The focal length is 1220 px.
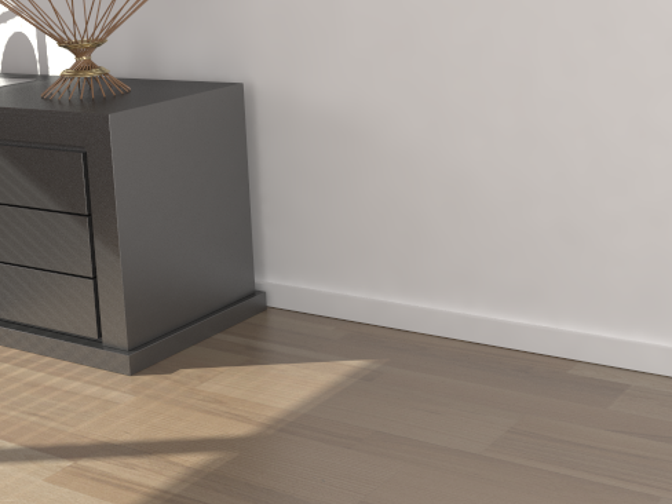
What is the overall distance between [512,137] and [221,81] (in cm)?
83

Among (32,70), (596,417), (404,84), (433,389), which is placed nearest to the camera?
(596,417)

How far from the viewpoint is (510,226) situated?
2839 mm

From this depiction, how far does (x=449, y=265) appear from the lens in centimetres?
295

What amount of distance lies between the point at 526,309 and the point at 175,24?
1.19 m

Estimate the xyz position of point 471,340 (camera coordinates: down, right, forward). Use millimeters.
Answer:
(208, 320, 2950)

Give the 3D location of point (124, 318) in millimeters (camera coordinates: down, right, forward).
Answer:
(154, -486, 2800)

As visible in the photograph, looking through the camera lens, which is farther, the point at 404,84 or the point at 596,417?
the point at 404,84

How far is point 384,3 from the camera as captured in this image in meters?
2.87

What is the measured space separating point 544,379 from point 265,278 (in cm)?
87

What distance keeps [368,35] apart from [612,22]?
1.96 ft

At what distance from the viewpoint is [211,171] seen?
3003 mm

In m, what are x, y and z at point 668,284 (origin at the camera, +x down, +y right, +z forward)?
(0.07, 0.71, 2.67)

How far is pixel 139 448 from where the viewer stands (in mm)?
2429

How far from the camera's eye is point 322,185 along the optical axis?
10.1 ft

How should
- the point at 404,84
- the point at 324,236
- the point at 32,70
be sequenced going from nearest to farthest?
the point at 404,84, the point at 324,236, the point at 32,70

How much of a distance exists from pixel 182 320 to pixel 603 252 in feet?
3.29

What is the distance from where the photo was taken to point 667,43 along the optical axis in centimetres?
254

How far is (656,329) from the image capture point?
8.90 ft

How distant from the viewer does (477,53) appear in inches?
109

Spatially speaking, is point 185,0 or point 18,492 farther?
point 185,0

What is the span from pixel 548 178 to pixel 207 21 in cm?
101

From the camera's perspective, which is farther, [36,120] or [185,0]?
[185,0]
